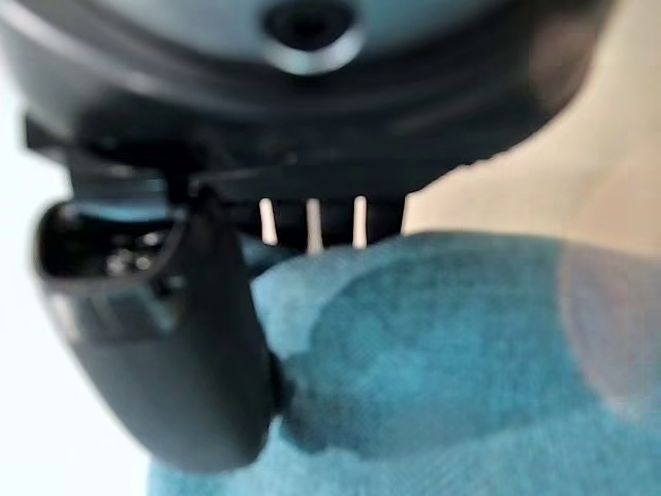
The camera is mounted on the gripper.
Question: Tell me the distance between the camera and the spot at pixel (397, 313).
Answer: Roughly 3.7 inches.

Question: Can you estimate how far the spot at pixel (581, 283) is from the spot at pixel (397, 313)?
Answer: Roughly 1.8 inches.

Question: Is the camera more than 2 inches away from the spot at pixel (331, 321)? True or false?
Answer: true

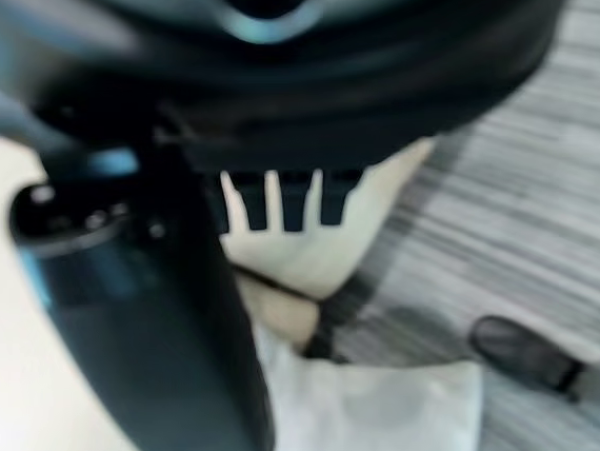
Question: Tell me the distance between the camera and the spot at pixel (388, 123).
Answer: Roughly 2.4 inches.

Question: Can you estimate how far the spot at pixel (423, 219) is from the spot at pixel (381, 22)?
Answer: Roughly 26.3 inches.

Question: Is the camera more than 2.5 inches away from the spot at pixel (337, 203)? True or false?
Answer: true

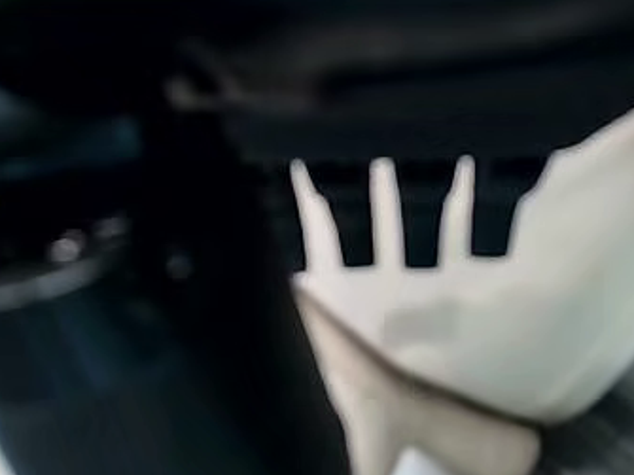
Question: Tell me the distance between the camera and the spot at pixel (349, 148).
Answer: Roughly 3.0 inches.

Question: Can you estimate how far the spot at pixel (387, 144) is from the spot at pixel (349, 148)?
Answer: Roughly 0.2 inches.

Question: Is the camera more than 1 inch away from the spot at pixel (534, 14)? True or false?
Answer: true

